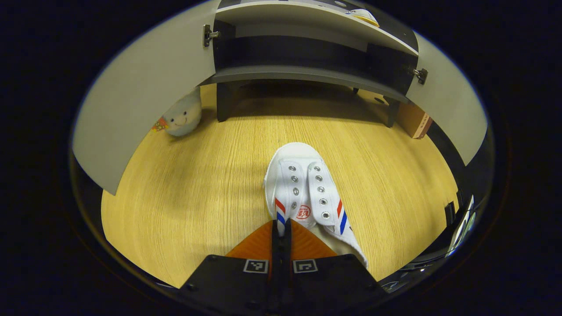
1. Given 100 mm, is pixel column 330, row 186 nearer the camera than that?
No
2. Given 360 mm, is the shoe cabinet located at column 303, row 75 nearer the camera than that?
Yes
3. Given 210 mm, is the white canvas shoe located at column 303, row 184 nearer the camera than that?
Yes
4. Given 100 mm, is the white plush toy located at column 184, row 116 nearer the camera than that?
No
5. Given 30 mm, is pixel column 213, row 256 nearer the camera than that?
No
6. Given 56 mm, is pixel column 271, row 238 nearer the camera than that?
No
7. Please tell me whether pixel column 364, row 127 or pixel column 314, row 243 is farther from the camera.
Pixel column 364, row 127
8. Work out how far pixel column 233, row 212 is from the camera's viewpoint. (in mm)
175 mm
